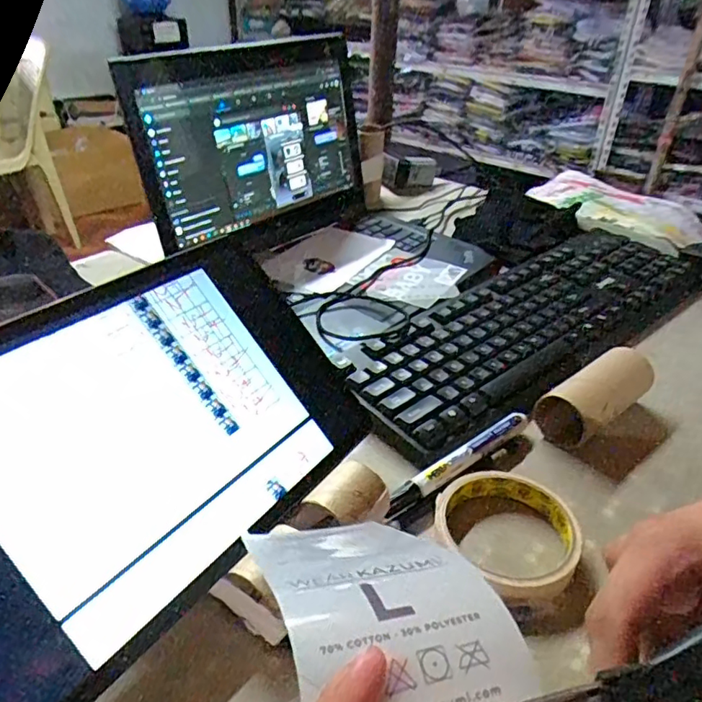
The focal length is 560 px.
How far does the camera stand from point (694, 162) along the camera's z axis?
2.274 m

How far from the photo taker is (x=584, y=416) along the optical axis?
40.1 cm

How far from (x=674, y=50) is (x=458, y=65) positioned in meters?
0.941

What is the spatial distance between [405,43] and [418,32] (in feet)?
0.383

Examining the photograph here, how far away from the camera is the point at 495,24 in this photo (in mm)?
1863

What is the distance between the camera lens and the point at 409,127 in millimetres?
2483

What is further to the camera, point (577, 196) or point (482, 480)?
point (577, 196)

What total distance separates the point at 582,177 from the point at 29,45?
174.8 centimetres

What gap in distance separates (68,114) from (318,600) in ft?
8.776

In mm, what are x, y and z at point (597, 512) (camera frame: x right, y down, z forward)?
(164, 107, 371)

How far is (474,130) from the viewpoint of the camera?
8.058 feet

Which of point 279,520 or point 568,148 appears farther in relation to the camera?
point 568,148

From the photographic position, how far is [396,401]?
0.423 m

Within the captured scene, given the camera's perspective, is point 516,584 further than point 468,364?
No

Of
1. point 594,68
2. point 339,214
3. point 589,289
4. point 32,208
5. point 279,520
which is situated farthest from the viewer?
point 594,68

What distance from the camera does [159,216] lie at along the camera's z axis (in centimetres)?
56.1

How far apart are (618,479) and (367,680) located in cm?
29.9

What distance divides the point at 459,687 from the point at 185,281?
253 mm

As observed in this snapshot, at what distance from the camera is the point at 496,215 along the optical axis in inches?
29.58

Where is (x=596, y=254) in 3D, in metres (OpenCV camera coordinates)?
(0.276, -0.109, 0.628)

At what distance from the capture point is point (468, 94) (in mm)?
2268

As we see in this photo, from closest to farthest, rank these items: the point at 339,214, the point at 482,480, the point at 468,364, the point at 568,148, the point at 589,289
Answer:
the point at 482,480 → the point at 468,364 → the point at 589,289 → the point at 339,214 → the point at 568,148

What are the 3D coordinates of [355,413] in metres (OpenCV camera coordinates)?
(0.004, 0.048, 0.427)
